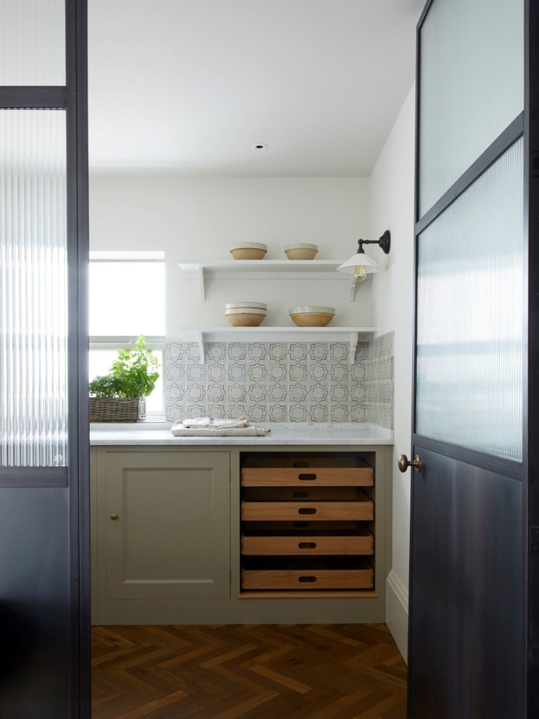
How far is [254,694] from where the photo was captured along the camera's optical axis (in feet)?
7.33

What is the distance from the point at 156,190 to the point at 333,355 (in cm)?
147

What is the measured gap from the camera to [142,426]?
351 cm

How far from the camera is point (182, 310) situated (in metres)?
3.65

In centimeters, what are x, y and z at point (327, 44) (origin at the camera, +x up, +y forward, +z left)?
(118, 224, -22)

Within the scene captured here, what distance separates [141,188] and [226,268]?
2.37 ft

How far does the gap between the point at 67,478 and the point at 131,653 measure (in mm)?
1443

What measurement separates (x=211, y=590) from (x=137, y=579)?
363 millimetres

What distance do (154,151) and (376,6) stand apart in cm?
156

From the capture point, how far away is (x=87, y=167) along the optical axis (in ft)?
5.01

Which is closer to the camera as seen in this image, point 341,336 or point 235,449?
point 235,449

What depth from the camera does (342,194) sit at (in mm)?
3650

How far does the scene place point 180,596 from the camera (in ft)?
9.51

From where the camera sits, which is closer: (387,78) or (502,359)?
(502,359)

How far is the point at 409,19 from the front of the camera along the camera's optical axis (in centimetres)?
209

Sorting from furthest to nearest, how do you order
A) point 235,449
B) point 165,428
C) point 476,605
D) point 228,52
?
point 165,428 → point 235,449 → point 228,52 → point 476,605

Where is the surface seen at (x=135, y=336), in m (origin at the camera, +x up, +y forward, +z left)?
(0.15, 3.79, 0.85)

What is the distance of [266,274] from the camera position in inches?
143

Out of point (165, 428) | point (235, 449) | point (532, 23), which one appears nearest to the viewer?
point (532, 23)

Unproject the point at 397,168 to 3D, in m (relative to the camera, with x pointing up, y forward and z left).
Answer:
(0.91, 2.87, -0.61)

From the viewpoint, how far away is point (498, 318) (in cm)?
128

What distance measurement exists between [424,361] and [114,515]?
5.72 ft
